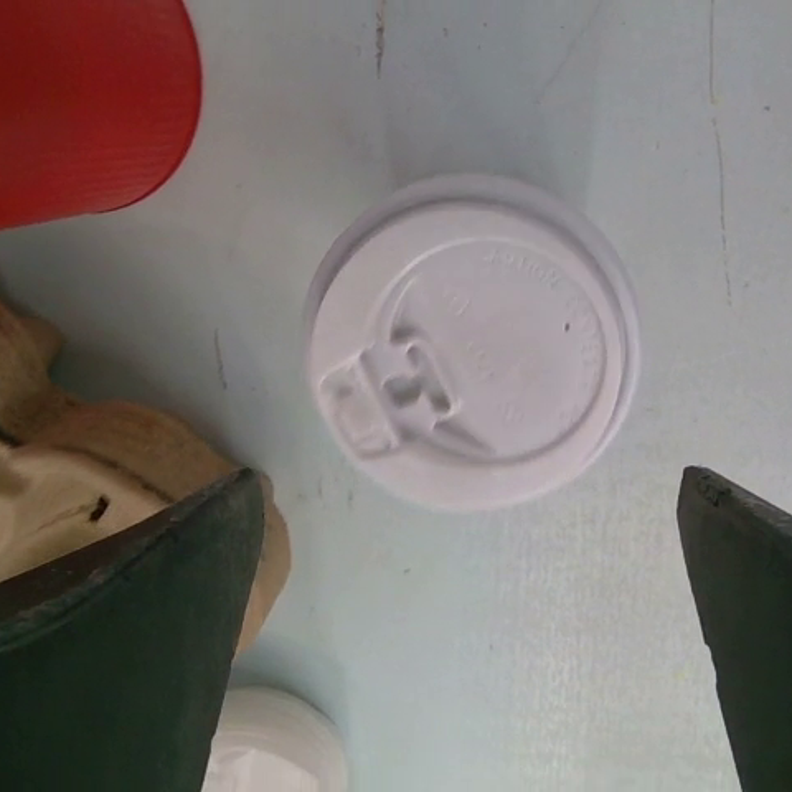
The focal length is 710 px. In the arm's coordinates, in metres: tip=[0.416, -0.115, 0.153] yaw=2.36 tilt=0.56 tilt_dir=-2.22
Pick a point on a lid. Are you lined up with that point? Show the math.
Lid: pixel (471, 297)
Spot straight below the gripper: (483, 424)
Offset right in the picture ≈ -0.002 m
Offset up in the picture ≈ 0.033 m
Picture right, in the arm's axes = (cos(yaw), sin(yaw)) = (cos(2.36), sin(2.36)) = (-0.710, 0.704)
Picture up, in the arm's axes = (-sin(yaw), cos(yaw)) = (-0.704, -0.710)
Move = offset right · picture right + offset up · picture up = -0.002 · (-0.710, 0.704) + 0.033 · (-0.704, -0.710) = (-0.022, -0.025) m
New position = tip + move = (0.416, -0.115) + (-0.022, -0.025) = (0.394, -0.140) m
Distance to move = √((-0.022)² + (-0.025)²) = 0.033 m
Lined up (within 0.02 m)? 0.033 ≥ 0.02, so no
